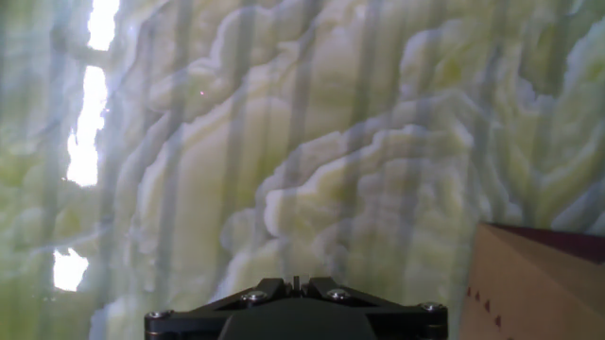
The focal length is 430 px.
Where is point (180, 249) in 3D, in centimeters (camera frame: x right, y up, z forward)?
(-8.4, -5.6, 28.7)

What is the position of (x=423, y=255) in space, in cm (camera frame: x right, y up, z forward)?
(7.9, -6.0, 28.6)

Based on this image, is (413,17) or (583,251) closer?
(583,251)

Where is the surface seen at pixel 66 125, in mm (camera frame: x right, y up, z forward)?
(-155, 27, 278)

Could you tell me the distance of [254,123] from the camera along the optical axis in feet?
0.91

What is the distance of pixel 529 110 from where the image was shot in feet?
0.90

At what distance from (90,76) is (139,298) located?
15.0cm

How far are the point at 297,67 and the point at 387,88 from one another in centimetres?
5.9

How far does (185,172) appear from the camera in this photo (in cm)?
28.1

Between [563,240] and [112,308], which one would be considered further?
[112,308]

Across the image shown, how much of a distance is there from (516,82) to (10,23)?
0.32 meters

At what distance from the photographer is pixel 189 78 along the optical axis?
0.899ft

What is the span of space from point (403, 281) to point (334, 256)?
0.05m

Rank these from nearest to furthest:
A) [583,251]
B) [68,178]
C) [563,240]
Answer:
[583,251] → [563,240] → [68,178]

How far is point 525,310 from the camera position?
204 millimetres

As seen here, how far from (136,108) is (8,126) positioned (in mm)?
84

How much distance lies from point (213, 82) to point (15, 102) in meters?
0.13

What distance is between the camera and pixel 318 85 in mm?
274

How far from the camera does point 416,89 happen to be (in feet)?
0.90

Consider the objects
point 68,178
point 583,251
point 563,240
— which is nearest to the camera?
point 583,251

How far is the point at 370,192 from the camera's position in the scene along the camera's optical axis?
28.1 cm

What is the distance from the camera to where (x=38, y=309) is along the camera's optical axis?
29.2 centimetres

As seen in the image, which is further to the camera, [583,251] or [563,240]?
[563,240]
